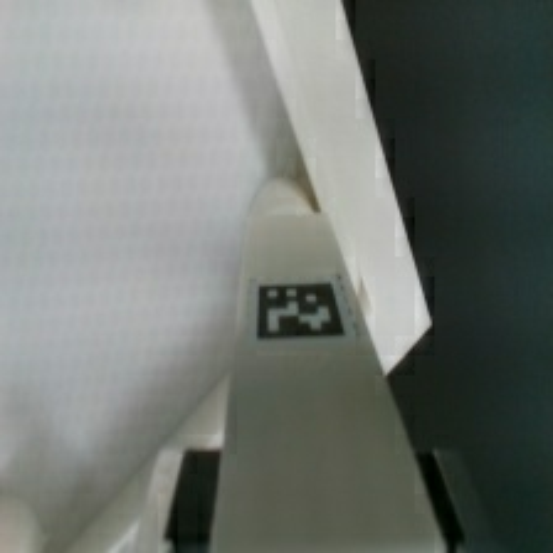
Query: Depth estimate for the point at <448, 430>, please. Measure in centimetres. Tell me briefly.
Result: The point at <448, 430> is at a depth of 22 cm.
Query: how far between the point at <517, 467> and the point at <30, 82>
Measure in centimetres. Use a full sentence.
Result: The actual distance between the point at <517, 467> and the point at <30, 82> is close to 28 cm.
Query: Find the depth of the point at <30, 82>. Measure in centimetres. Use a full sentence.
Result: The estimated depth of the point at <30, 82> from the camera is 16 cm.
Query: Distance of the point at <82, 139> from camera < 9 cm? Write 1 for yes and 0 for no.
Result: 0
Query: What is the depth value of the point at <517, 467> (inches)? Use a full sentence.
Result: The distance between the lens and the point at <517, 467> is 9 in.
